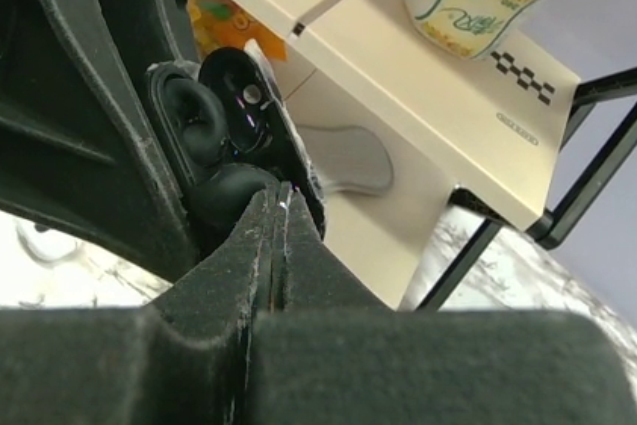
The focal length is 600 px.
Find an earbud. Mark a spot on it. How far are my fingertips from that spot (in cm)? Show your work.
Where the fingertips would meet: pixel (279, 204), depth ~ 14.9 cm
Earbud: pixel (194, 103), depth ~ 16.6 cm
Ahead = object depth - fingertip depth = 16.6 - 14.9 = 1.7 cm
Right of the fingertips ~ -2.4 cm
Down from the fingertips ~ -2.6 cm
Straight-line distance = sqrt(ahead**2 + right**2 + down**2) = sqrt(1.7**2 + (-2.4)**2 + (-2.6)**2) = 3.9 cm
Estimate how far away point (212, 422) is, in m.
0.055
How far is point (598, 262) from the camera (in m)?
0.764
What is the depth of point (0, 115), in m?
0.158
